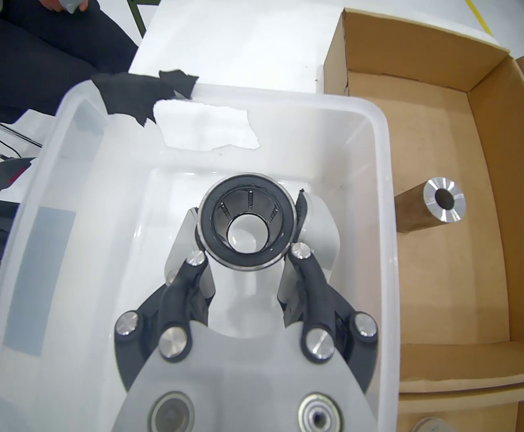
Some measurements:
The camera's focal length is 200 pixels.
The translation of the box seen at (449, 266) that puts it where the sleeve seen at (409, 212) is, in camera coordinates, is 6.0 cm left, 5.3 cm up and 1.8 cm back.
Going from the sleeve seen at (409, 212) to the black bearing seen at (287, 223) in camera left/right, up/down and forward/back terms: 11.3 cm left, 0.3 cm down and 5.6 cm back.
